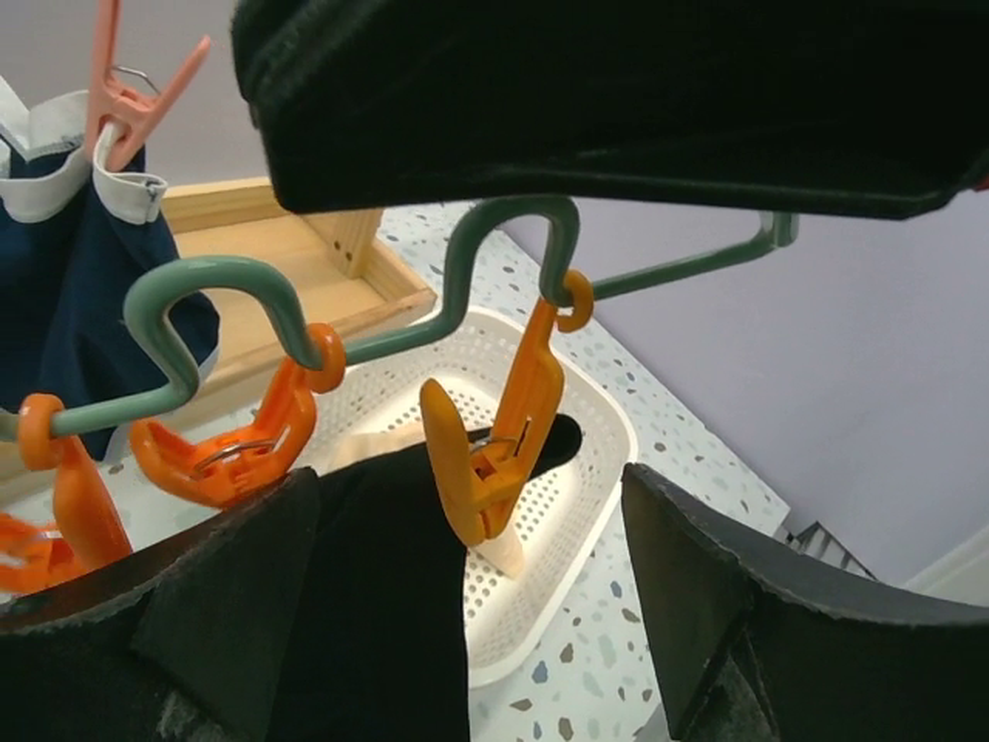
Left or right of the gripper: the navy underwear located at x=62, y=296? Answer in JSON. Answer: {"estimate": "left"}
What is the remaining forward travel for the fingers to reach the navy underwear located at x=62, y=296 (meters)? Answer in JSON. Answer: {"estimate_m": 0.108}
